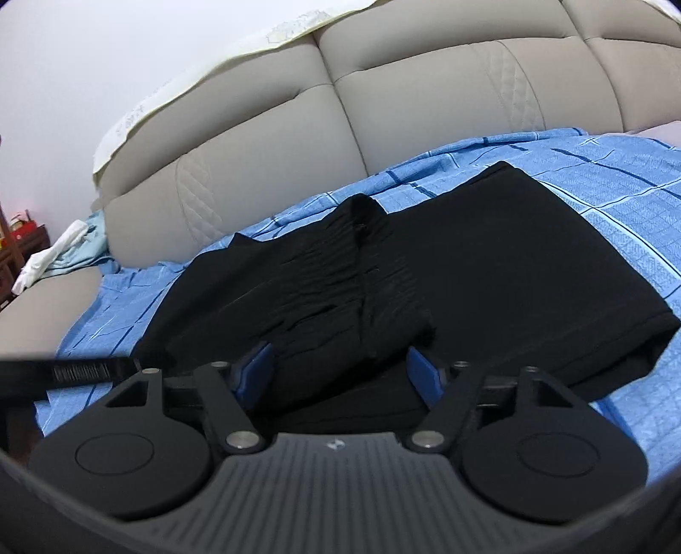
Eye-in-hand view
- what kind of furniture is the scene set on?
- an upholstered sofa or bed
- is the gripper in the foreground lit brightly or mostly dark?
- mostly dark
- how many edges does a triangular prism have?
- nine
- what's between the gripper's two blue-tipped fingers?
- black fabric, looks like a garment
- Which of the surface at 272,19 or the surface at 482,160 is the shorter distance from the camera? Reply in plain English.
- Closer: the surface at 482,160
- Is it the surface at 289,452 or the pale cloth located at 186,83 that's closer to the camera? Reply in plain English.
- The closer one is the surface at 289,452.
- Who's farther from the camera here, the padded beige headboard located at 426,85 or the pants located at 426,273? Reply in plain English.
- I'd go with the padded beige headboard.
